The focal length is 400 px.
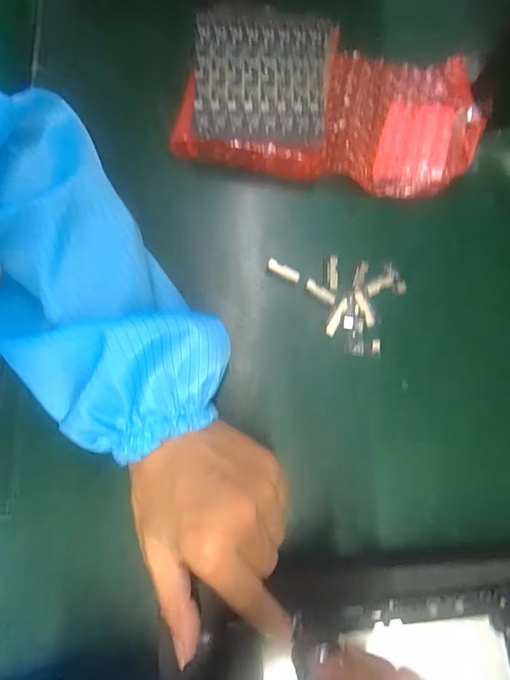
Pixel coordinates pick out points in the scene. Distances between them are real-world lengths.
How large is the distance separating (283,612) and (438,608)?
0.294ft

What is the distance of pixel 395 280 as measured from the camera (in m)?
0.298

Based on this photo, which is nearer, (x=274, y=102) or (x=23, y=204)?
(x=23, y=204)

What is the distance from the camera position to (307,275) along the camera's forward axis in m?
0.298

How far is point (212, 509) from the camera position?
198 millimetres

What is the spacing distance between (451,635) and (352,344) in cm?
18.0

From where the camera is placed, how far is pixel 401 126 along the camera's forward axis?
32.4 cm

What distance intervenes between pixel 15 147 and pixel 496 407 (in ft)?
1.163

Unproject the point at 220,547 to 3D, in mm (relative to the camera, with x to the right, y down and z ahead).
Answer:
(-16, 98, 187)

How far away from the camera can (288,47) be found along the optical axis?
0.314 m

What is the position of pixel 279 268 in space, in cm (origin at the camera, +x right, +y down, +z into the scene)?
(1.8, -5.2, 29.8)

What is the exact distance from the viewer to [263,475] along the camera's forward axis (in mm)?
222

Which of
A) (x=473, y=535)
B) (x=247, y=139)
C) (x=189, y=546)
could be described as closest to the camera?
(x=189, y=546)

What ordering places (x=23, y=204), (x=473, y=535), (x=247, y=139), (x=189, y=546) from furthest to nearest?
(x=247, y=139)
(x=473, y=535)
(x=23, y=204)
(x=189, y=546)

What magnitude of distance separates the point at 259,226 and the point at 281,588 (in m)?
0.243

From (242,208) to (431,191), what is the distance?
0.460ft

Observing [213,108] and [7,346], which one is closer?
[7,346]

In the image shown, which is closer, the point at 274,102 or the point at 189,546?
the point at 189,546

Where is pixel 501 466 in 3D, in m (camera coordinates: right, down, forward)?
(0.171, 0.088, 0.280)

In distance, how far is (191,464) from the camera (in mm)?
215

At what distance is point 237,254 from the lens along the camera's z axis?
302mm

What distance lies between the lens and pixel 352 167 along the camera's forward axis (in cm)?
30.7
